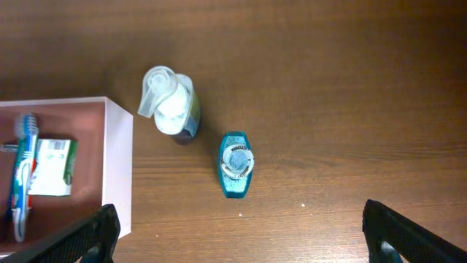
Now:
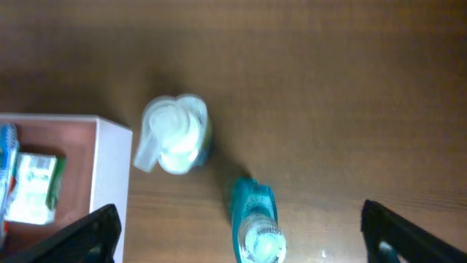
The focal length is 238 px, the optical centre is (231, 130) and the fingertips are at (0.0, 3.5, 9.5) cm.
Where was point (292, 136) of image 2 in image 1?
[267, 109]
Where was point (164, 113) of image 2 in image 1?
[158, 75]
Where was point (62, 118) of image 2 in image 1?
[75, 101]
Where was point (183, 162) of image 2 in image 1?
[176, 124]
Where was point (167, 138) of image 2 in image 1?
[161, 93]
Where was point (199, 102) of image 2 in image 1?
[187, 78]
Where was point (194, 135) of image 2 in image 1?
[182, 98]
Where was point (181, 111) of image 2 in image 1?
[172, 77]
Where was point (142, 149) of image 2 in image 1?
[143, 101]
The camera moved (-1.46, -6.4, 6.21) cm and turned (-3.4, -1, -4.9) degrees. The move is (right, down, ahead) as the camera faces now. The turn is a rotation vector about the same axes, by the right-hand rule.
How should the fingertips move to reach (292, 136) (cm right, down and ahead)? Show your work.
Same point in image 1: (267, 109)
Lens distortion: small
Corrected for the turn = (267, 109) rotated by (3.4, 1, 4.9) degrees = (274, 98)
Disparity in y = 98 − 136 = -38 px
Pixels from centre = 98 − 130 = -32 px
Depth = (focal length × move down − pixels from centre × move ahead) ÷ disparity = (238 × (-6.4) − (-32) × 6.21) ÷ (-38) = (-1523.2 − (-198.72)) ÷ (-38) = -1324.48 ÷ (-38) = 34.9 cm
Right of the camera = (x − centre x) × depth ÷ focal length = (292 − 231) × 34.9 ÷ 238 = 8.9 cm
Down from the camera = (y − centre y) × depth ÷ focal length = (136 − 130) × 34.9 ÷ 238 = 0.9 cm
From the fingertips = (right, down, depth) − fingertips = (8.9, 0.9, 34.9) − (0.0, 3.5, 9.5) = (8.9, -2.6, 25.4) cm
Between the fingers? no
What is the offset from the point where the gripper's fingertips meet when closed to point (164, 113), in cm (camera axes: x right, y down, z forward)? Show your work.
Same point in image 1: (158, 75)
Lens distortion: small
Corrected for the turn = (158, 75) rotated by (3.4, 1, 4.9) degrees = (167, 54)
Disparity in y = 54 − 113 = -59 px
Pixels from centre = 54 − 130 = -76 px
Depth = (focal length × move down − pixels from centre × move ahead) ÷ disparity = (238 × (-6.4) − (-76) × 6.21) ÷ (-59) = (-1523.2 − (-471.96)) ÷ (-59) = -1051.24 ÷ (-59) = 17.8 cm
Right of the camera = (x − centre x) × depth ÷ focal length = (164 − 231) × 17.8 ÷ 238 = -5.0 cm
Down from the camera = (y − centre y) × depth ÷ focal length = (113 − 130) × 17.8 ÷ 238 = -1.3 cm
From the fingertips = (right, down, depth) − fingertips = (-5.0, -1.3, 17.8) − (0.0, 3.5, 9.5) = (-5.0, -4.8, 8.3) cm
Between the fingers? no
